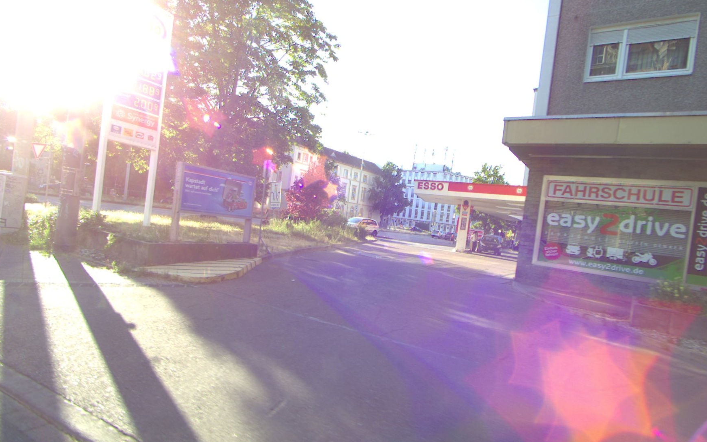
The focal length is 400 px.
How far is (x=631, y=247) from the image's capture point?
991cm

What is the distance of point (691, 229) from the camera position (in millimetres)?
9140

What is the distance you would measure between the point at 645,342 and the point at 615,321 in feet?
2.13

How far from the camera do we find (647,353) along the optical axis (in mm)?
5259

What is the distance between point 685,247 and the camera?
9.48 m

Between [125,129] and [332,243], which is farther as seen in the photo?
[332,243]

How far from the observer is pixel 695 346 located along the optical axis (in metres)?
5.71

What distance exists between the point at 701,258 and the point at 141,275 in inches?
459

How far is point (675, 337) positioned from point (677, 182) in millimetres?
4912

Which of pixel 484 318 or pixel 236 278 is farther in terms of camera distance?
pixel 236 278

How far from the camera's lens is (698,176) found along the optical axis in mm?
9162

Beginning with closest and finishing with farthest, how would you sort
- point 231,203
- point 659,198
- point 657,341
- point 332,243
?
point 657,341
point 231,203
point 659,198
point 332,243

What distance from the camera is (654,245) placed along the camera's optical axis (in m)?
9.76

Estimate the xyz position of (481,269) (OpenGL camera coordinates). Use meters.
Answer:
(5.09, -1.85, -15.82)

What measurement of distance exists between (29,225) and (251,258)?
5369 millimetres

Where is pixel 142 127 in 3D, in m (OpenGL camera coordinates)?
(-7.01, 2.98, -13.45)

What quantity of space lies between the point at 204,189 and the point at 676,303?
873cm

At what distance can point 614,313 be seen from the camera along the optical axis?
25.6 ft

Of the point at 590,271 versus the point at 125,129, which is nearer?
the point at 590,271

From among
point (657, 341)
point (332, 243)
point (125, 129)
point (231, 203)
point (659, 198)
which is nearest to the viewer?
point (657, 341)

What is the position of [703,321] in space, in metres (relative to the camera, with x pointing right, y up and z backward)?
(5.48, -1.52, -6.14)

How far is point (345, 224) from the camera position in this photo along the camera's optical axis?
26.6 metres

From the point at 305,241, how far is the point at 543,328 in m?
10.7
